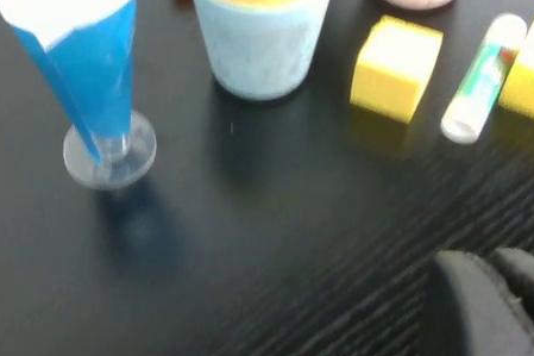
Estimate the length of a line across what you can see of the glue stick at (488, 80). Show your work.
Actual size ≈ 1.9 cm
Edge pixels: (469, 70), (500, 86)
Apparent size = √((500 - 469)² + (86 - 70)²) = 35 px
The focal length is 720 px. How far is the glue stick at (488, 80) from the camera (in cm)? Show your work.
Depth = focal length · actual size / apparent size = 720 · 1.9 / 35 = 39.1 cm
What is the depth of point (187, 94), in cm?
42.8
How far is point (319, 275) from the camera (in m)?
0.351
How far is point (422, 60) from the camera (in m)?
0.386
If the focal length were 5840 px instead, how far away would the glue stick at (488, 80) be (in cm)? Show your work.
Depth = focal length · actual size / apparent size = 5840 · 1.9 / 35 = 317.0 cm
